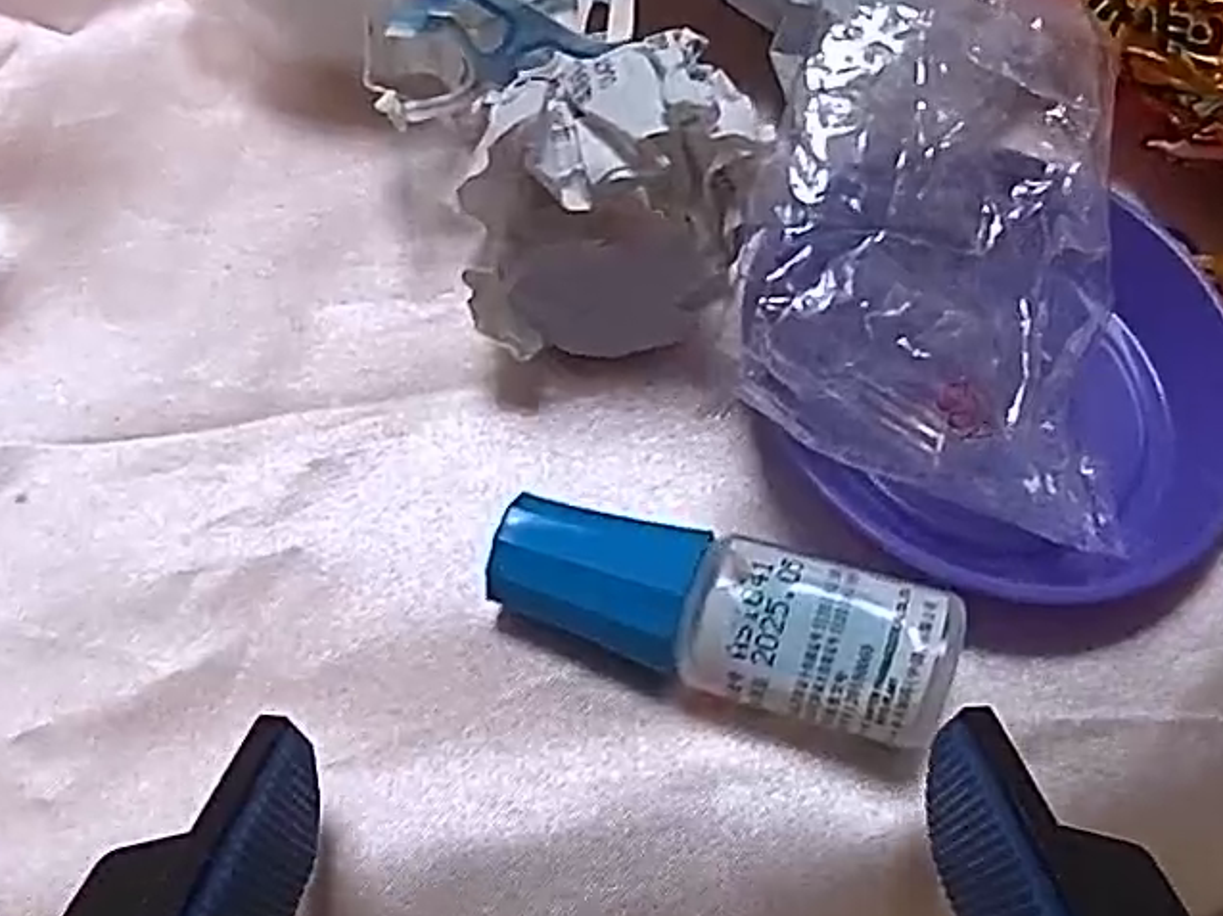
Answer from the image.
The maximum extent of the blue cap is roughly 2.5 cm.
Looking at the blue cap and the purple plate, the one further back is the purple plate.
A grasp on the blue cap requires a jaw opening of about 1.5 cm.
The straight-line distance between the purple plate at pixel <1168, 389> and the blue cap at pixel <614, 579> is 9.0 cm.
